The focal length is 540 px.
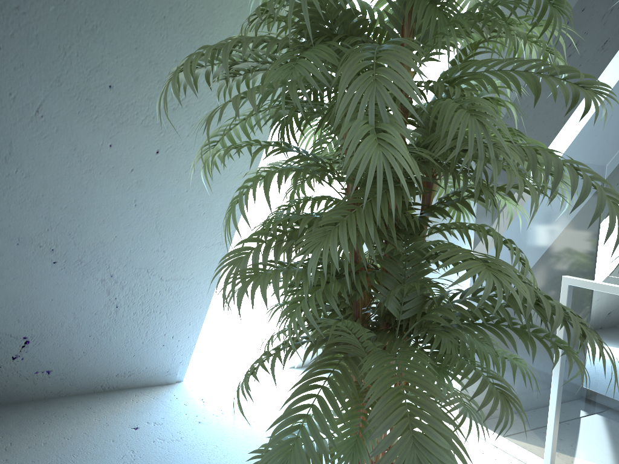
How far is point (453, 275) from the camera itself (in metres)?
2.72

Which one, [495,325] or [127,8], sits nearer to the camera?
[495,325]

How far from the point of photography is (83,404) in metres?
2.65

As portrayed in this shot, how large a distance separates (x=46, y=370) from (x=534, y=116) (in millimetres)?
2514

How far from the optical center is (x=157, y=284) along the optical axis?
241 cm

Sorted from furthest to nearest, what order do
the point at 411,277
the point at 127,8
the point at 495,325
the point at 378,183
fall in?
the point at 127,8 → the point at 411,277 → the point at 495,325 → the point at 378,183

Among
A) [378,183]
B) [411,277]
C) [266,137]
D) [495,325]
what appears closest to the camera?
[378,183]

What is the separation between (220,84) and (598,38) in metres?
1.58

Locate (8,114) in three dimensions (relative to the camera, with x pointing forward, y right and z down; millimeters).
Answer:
(1651, -926, -362)

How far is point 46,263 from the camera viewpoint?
2.10m

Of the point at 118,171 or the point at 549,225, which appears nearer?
the point at 118,171

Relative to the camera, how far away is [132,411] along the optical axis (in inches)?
103

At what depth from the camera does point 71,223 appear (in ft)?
6.61

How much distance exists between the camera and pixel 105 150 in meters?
1.85

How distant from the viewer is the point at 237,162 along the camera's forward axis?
210 centimetres

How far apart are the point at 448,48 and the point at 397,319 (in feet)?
1.94

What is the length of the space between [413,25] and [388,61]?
0.33 meters

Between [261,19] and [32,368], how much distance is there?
2083mm

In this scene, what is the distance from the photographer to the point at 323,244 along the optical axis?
103 centimetres

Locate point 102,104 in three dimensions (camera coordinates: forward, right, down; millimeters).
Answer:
(1738, -671, -412)

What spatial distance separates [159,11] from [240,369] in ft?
7.33

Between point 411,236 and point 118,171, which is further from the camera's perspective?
point 118,171

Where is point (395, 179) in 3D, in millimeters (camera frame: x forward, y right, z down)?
(1208, 193, -118)
